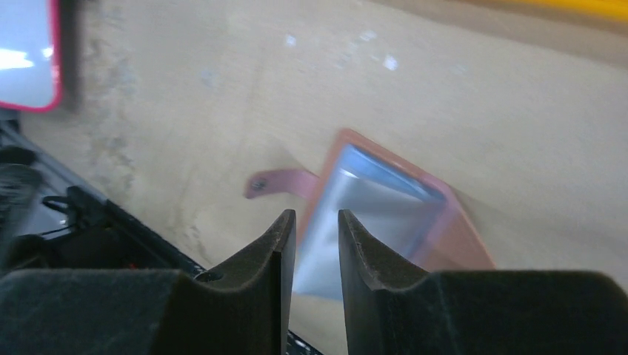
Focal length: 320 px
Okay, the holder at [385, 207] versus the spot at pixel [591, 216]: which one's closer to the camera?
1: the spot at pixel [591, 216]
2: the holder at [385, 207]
1
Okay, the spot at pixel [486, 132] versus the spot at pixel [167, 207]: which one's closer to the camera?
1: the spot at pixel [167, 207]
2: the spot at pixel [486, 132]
2
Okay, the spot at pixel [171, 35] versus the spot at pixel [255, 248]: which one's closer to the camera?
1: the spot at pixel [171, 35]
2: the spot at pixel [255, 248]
2
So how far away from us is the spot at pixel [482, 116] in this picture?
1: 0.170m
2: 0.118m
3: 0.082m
1
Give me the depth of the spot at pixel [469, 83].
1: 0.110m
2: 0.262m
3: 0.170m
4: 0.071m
3
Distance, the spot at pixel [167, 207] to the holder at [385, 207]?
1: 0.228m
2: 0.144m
1
